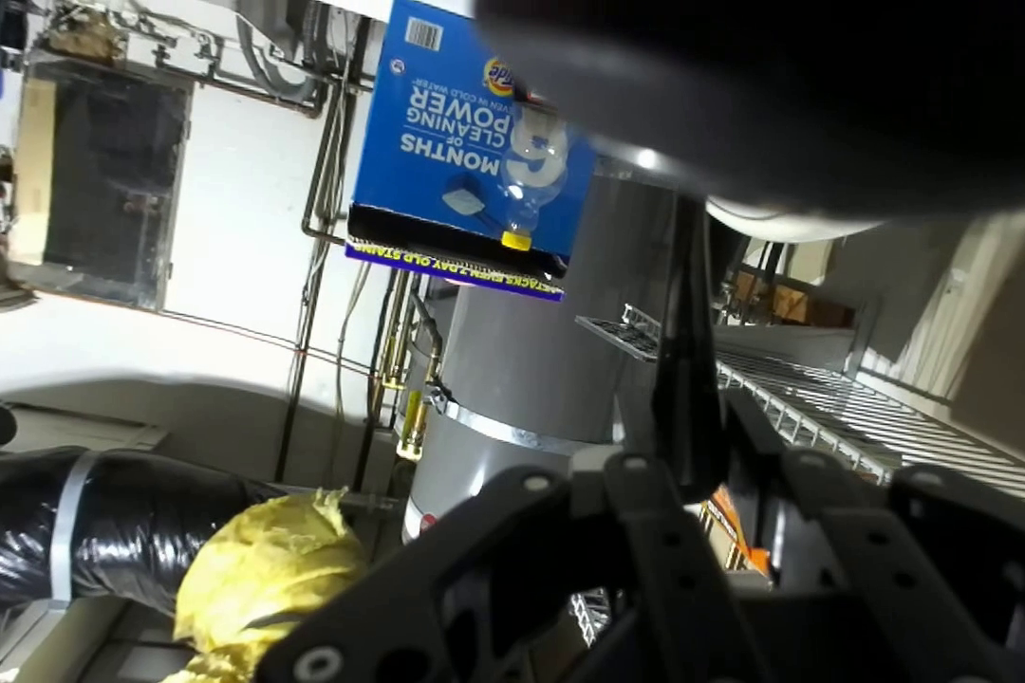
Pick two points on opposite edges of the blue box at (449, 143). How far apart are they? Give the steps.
Real size ~ 29.0 cm
Edges: (367, 125), (591, 174)
Size in pixels = sqrt((591 - 367)**2 + (174 - 125)**2) = 229 px
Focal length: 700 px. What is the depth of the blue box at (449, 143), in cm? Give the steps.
Distance from the camera = focal length * real size / size in pixels = 700 * 29.0 / 229 = 88.6 cm
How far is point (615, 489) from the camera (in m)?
0.120
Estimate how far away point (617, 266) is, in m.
1.385
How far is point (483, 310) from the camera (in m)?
1.428
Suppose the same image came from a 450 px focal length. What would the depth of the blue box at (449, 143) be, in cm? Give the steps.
Distance from the camera = focal length * real size / size in pixels = 450 * 29.0 / 229 = 57.0 cm
